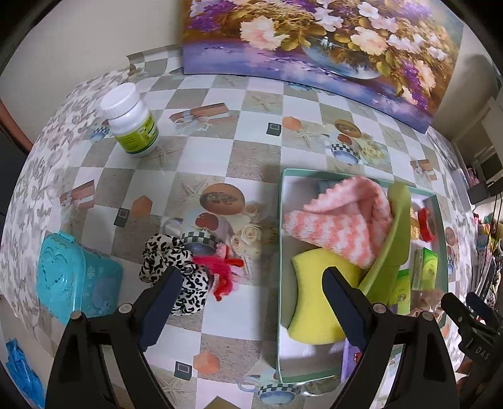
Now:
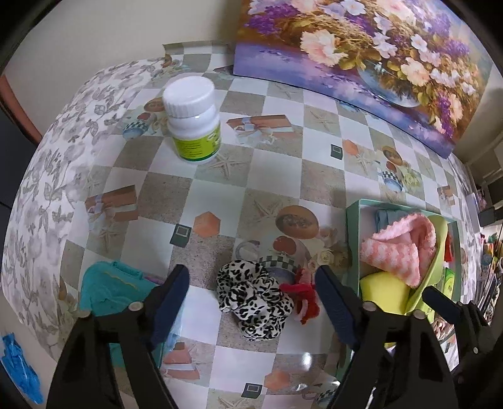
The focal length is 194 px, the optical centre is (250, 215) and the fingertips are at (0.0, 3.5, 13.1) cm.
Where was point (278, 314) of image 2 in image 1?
[188, 286]
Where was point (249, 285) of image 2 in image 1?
[158, 254]
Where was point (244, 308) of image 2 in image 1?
[154, 276]
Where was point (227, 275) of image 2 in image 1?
[148, 247]
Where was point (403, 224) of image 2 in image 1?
[341, 191]
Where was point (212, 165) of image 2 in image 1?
[152, 156]
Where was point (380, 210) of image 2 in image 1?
[319, 181]
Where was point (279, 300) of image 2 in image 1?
[191, 272]
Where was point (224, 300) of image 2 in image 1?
[141, 269]
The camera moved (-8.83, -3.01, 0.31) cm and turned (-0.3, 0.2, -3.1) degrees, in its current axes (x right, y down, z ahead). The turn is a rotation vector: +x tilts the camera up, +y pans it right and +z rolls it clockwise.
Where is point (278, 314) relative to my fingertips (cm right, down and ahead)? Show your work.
Match in image 1: (188, 286)
Lens distortion: too large to triangulate
Depth: about 16.3 cm
Right of the camera: about 2.6 cm
Down from the camera: about 9.2 cm
From the fingertips = (right, down, depth) - fingertips = (2.6, 9.2, 16.3) - (0.0, 3.5, 13.1) = (2.6, 5.7, 3.2) cm
Is that point where the fingertips would close? no
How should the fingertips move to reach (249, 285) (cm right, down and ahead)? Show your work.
Match in image 1: (158, 254)
Lens distortion: too large to triangulate
Depth: about 16.2 cm
Right of the camera: about -0.1 cm
Down from the camera: about 6.1 cm
From the fingertips = (right, down, depth) - fingertips = (-0.1, 6.1, 16.2) - (0.0, 3.5, 13.1) = (-0.1, 2.6, 3.1) cm
Is that point where the fingertips would close? no
